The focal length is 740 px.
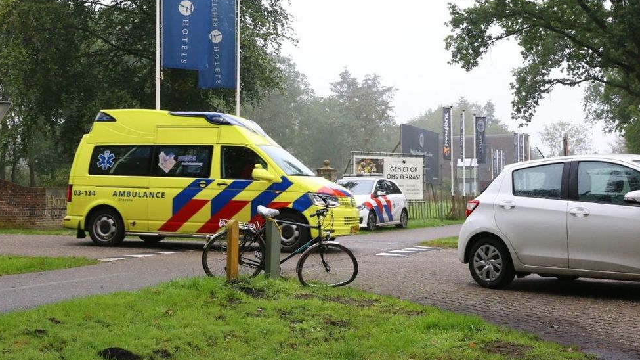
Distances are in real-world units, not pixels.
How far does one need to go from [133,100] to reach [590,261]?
21.9m

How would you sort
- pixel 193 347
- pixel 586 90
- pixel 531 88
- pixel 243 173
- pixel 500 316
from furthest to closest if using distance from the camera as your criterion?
pixel 586 90
pixel 531 88
pixel 243 173
pixel 500 316
pixel 193 347

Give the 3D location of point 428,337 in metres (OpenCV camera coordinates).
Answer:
(0.84, 1.22, 5.70)

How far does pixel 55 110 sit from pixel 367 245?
1658 centimetres

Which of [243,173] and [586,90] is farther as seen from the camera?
[586,90]

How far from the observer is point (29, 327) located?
589 centimetres

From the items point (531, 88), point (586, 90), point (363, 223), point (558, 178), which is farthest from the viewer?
point (586, 90)

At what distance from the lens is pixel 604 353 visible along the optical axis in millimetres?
5492

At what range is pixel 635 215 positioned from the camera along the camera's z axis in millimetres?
7982

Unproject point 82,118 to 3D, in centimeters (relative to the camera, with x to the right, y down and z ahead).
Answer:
(-864, -223, 2690)

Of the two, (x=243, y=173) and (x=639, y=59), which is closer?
(x=243, y=173)

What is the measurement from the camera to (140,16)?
1092 inches

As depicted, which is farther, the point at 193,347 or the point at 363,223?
the point at 363,223

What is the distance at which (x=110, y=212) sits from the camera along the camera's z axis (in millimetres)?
15010

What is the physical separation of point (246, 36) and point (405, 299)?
2022 cm

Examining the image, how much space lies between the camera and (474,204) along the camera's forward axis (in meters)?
9.47

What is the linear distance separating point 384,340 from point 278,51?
2574cm

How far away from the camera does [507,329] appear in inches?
243

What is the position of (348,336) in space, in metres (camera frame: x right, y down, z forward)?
(0.22, 1.22, 5.74)

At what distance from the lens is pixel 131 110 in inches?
594

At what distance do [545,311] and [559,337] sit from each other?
142 centimetres

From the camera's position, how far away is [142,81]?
2833cm

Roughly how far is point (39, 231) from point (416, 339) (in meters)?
18.7
